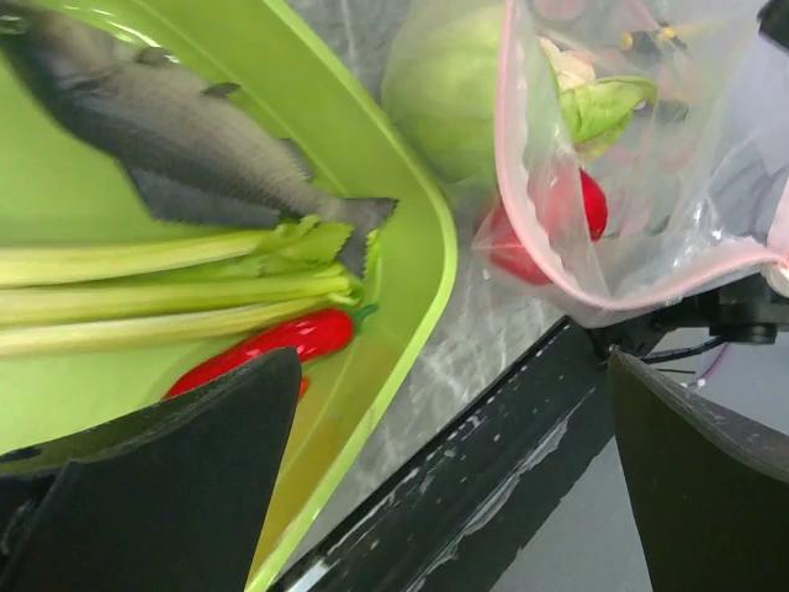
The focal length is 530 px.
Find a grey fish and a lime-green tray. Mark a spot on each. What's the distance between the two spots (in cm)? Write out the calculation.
Grey fish: pixel (220, 175), depth ≈ 27.5 cm
Lime-green tray: pixel (42, 191), depth ≈ 26.1 cm
Offset in the image plane ≈ 8.2 cm
Depth offset = 27.5 − 26.1 = 1.4 cm
Total distance = √(offset in the image plane² + depth offset²) = √(8.2² + 1.4²) = 8.3 cm
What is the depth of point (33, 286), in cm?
23.5
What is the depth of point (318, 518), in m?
0.33
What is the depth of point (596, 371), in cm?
47.6
